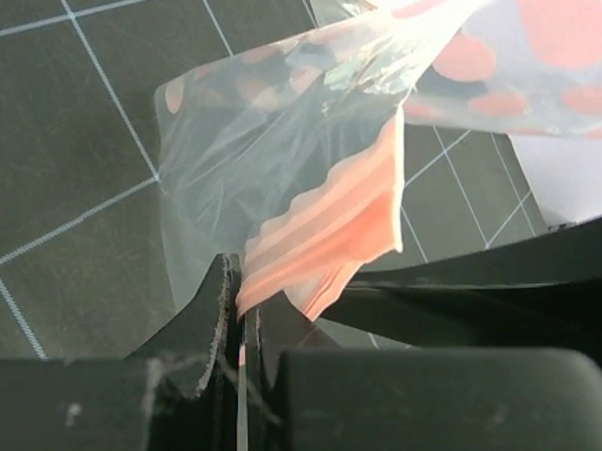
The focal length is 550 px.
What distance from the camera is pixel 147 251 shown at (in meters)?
0.313

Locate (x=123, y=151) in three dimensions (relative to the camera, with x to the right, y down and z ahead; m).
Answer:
(-0.105, -0.044, 0.312)

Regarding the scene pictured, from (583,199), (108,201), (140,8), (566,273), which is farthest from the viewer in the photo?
(583,199)

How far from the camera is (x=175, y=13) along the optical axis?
356mm

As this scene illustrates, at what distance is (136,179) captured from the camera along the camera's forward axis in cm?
31.5

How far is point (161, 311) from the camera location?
31.2 centimetres

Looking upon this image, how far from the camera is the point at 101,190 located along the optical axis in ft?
0.980

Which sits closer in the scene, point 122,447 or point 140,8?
point 122,447

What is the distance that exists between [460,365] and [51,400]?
25 millimetres

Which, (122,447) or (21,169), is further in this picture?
(21,169)

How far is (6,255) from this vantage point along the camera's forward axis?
0.258 metres

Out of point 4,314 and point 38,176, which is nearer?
point 4,314

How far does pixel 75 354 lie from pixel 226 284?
195 mm

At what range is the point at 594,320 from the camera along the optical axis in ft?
0.497

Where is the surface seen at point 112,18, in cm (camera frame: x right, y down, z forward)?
(-11.7, -12.8, 32.2)

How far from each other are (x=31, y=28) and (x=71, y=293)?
0.149 metres

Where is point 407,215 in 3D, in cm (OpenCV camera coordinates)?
(9.4, -1.0, 49.3)

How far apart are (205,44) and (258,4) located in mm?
70

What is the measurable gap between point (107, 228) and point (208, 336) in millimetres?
230

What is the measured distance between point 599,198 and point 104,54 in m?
0.605

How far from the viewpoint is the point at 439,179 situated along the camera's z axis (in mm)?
539

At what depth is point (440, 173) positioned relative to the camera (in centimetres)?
54.2

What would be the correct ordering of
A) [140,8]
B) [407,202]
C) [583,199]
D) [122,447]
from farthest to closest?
[583,199]
[407,202]
[140,8]
[122,447]
